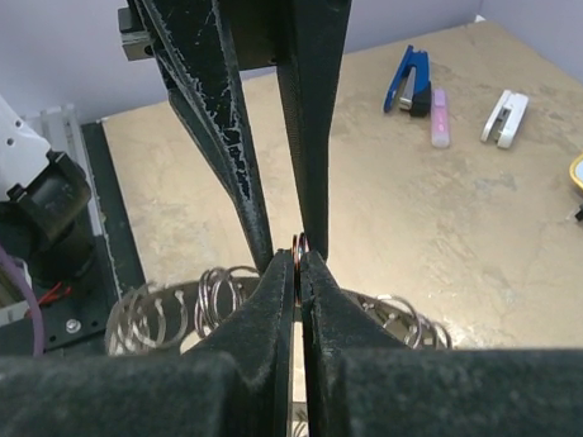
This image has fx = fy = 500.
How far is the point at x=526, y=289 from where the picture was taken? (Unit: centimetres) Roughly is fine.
53 centimeters.
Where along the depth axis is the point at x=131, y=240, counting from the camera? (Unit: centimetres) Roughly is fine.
59 centimeters.
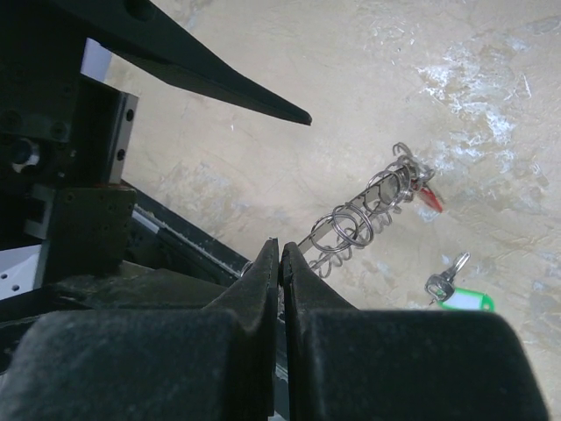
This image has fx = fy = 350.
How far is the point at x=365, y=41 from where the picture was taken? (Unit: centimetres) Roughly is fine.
37 centimeters.
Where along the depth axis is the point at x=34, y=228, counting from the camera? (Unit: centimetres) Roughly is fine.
13 centimeters.
